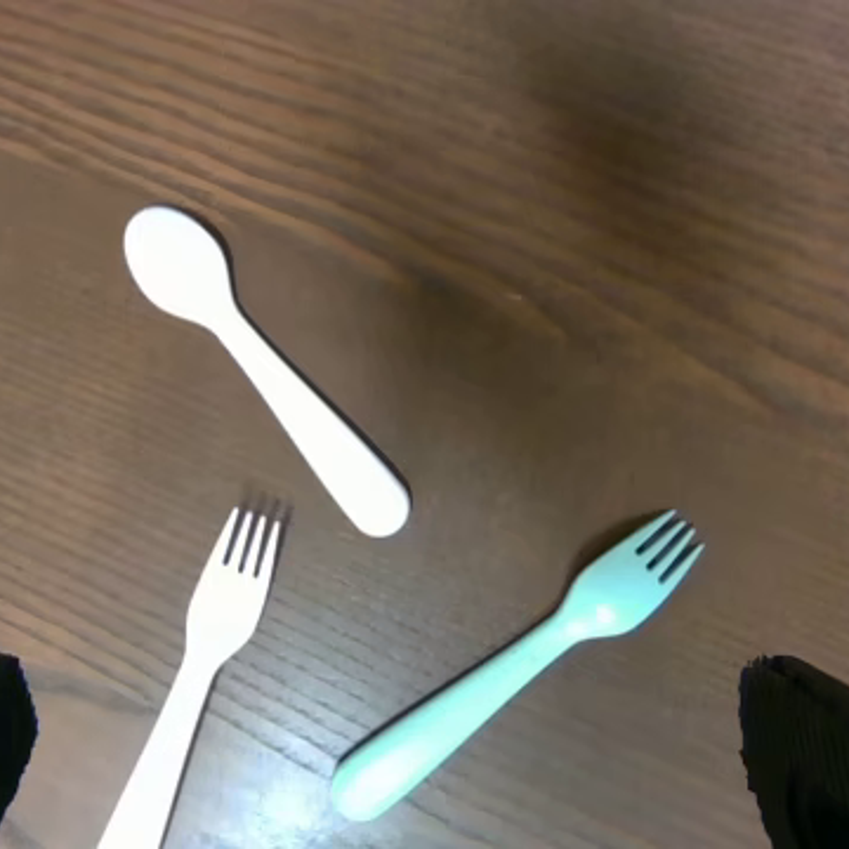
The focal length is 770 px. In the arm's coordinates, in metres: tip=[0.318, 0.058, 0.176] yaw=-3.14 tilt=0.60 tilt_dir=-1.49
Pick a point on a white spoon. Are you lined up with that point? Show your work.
White spoon: pixel (173, 251)
Spot straight below the gripper: (399, 592)
Error right in the picture: about -0.089 m
Error up in the picture: about 0.128 m
Picture right, in the arm's axes = (cos(yaw), sin(yaw)) = (cos(-3.14), sin(-3.14)) = (-1.000, -0.002)
Picture up, in the arm's axes = (-sin(yaw), cos(yaw)) = (0.002, -1.000)
Move = error right * picture right + error up * picture up = -0.089 * (-1.000, -0.002) + 0.128 * (0.002, -1.000) = (0.089, -0.128) m
Target = tip + move = (0.318, 0.058) + (0.089, -0.128) = (0.407, -0.070) m
Distance to move = sqrt(0.089^2 + (-0.128)^2) = 0.156 m
Lined up (within 0.02 m)? 0.156 >= 0.02, so no
